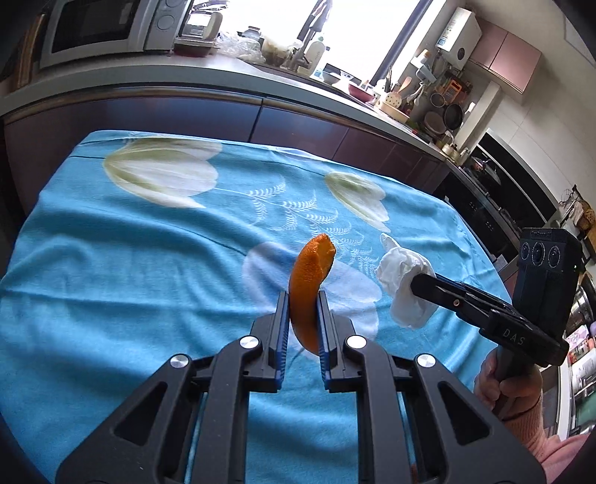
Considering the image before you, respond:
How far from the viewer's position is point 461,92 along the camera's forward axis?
132.5cm

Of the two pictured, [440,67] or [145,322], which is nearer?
[145,322]

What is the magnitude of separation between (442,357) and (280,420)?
0.690ft

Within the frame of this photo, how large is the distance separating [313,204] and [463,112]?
84.64 inches

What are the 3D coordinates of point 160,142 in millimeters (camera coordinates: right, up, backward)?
(-191, 133, -249)

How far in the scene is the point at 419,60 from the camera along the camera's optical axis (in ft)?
3.497

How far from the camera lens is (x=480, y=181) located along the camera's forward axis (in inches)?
47.23

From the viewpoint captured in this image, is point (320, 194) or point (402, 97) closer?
point (320, 194)

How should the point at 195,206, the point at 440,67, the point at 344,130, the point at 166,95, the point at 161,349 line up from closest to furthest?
1. the point at 161,349
2. the point at 195,206
3. the point at 166,95
4. the point at 344,130
5. the point at 440,67

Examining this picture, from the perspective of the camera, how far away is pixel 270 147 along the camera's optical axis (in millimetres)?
342

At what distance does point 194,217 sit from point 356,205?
0.244m

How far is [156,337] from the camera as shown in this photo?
0.123m

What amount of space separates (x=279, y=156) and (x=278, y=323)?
11.33 inches

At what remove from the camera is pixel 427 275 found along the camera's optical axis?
0.509 ft

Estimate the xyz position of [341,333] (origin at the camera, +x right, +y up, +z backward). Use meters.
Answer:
(0.016, -0.038, -0.087)

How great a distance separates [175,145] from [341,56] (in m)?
1.387

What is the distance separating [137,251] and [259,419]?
15.8 cm

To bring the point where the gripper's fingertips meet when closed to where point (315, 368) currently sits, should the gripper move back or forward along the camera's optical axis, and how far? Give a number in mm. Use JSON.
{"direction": "forward", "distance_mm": 28}

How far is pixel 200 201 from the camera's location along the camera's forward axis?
0.729ft

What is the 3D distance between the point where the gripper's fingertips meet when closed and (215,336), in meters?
0.070

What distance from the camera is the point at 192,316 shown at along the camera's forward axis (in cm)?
14.6

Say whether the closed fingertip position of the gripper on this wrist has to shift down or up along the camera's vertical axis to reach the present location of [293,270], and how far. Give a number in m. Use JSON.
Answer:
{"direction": "up", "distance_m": 0.019}

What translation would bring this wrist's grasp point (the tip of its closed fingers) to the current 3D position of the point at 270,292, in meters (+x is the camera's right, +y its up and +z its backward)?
(-0.026, -0.009, -0.059)

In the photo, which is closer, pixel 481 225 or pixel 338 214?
pixel 338 214

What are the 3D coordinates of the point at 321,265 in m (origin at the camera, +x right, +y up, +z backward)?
(0.011, -0.013, -0.121)

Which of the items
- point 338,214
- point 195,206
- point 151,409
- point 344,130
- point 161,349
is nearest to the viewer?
point 151,409

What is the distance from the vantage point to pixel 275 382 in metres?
0.067
